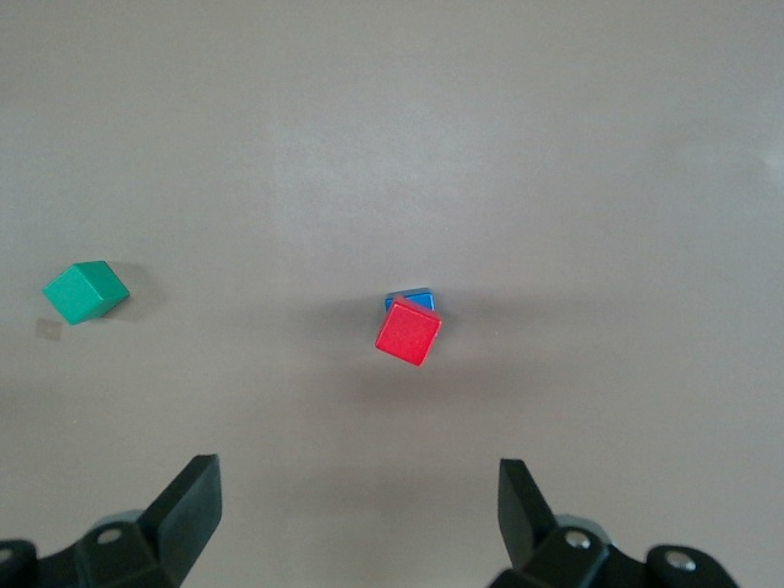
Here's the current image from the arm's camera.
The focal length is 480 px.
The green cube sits 50 cm from the camera.
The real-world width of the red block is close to 5 cm.
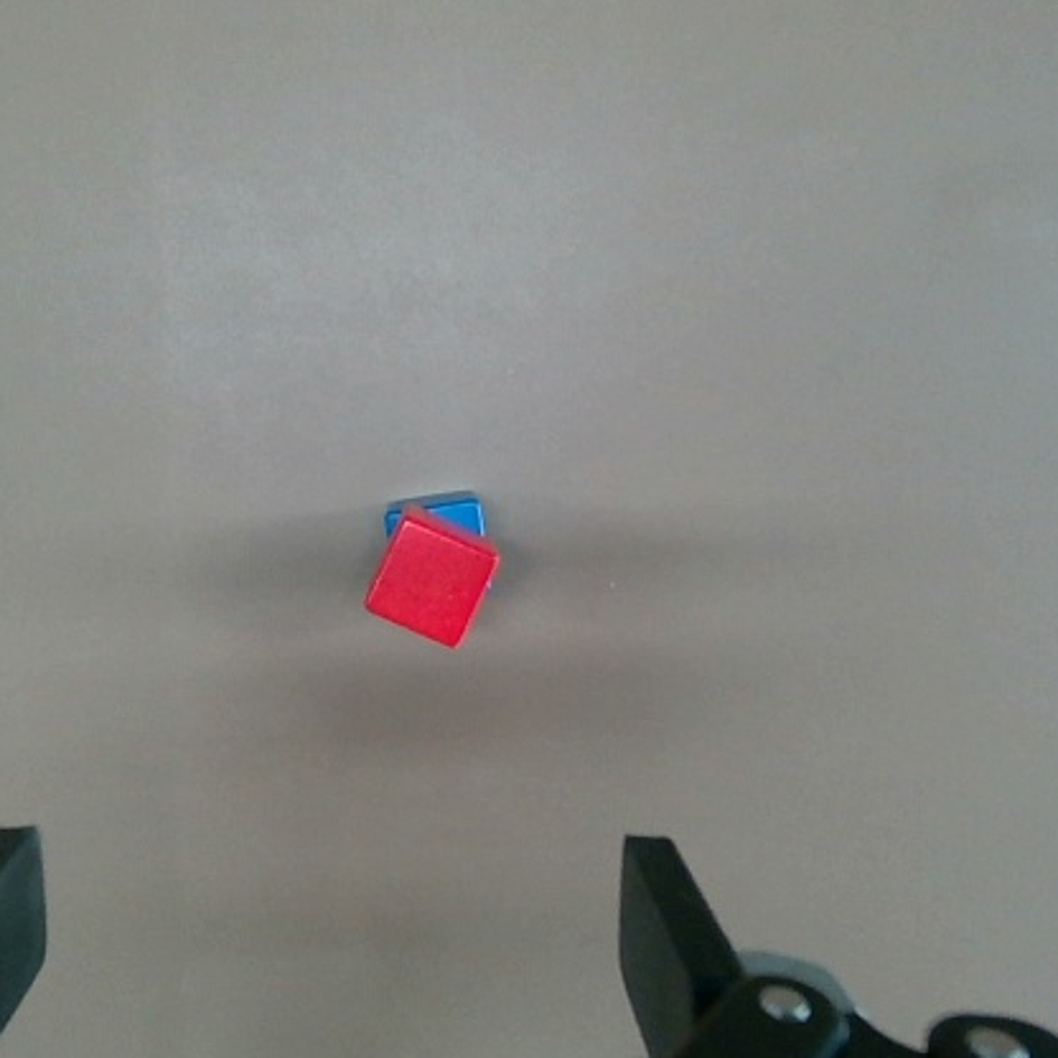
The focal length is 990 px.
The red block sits 46 cm from the camera.
